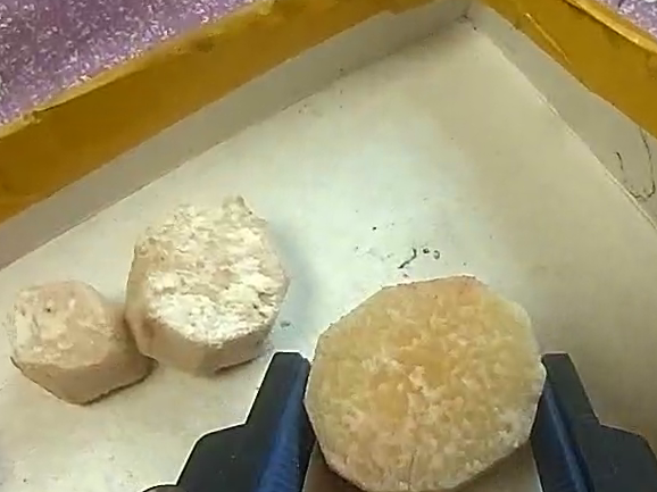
Is a finger opening of 5 cm wide enough for the pale round chunk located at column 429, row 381? Answer: Yes
hey, quick one: which side does the pale round chunk need to scoot toward to be centred horizontally in the picture? Answer: Left
